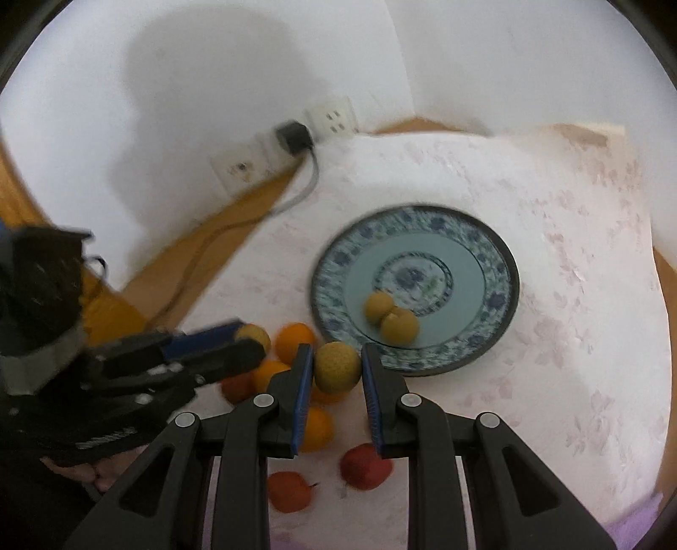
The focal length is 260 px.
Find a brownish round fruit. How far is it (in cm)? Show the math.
Position in the image: (398, 325)
Opposite edges: (386, 341), (413, 314)
Apparent span = √((413 − 386)² + (341 − 314)²) = 38 px
Physical span ≈ 2.6 cm
Distance from the camera = focal length × physical span / apparent span = 260 × 2.6 / 38 = 17.8 cm
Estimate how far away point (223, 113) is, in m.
0.329
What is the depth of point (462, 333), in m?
0.171
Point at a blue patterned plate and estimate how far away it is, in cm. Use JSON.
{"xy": [443, 266], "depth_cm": 21.5}
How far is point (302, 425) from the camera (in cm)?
7.6
